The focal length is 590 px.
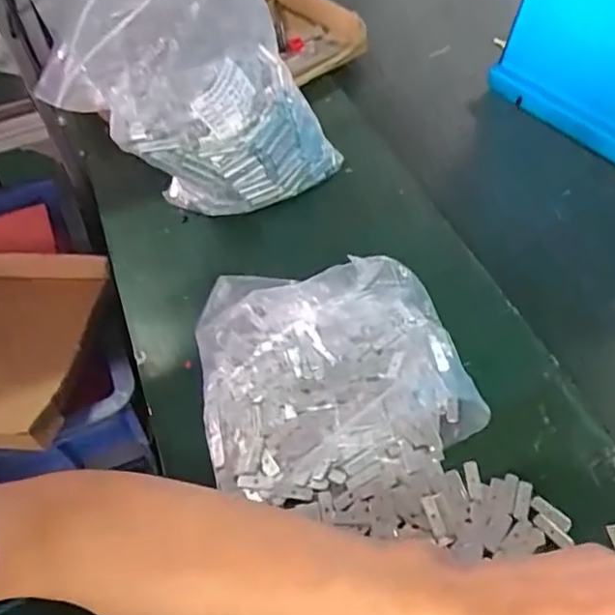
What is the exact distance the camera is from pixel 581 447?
0.385 meters

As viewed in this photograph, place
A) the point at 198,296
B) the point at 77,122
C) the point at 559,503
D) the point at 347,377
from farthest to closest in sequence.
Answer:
1. the point at 77,122
2. the point at 198,296
3. the point at 347,377
4. the point at 559,503

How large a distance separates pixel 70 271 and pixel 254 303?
0.992 feet

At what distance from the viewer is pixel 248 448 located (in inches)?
15.70

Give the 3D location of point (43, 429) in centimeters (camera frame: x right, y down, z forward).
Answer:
(-22.6, 10.5, 51.3)

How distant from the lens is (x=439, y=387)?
410 millimetres

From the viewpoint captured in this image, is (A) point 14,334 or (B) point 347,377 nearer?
(B) point 347,377

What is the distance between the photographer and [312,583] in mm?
293

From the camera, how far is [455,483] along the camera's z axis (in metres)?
0.375

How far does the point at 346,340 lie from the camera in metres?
0.440

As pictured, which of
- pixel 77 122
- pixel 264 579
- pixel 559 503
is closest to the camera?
pixel 264 579

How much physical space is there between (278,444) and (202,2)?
0.280 m

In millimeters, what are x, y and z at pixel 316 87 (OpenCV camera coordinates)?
(10, -233, 631)

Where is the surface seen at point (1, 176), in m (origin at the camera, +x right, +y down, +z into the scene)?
(-0.356, -0.152, 0.695)

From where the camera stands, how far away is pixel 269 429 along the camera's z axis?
0.406m

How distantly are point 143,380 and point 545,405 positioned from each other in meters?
0.289

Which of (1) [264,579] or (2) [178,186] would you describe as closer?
(1) [264,579]

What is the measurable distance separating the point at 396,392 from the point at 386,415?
18 mm

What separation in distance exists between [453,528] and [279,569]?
0.381 ft

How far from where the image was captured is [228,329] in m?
0.441

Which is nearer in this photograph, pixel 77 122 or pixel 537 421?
pixel 537 421

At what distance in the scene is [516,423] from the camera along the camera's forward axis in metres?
0.398

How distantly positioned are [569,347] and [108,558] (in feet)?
1.168
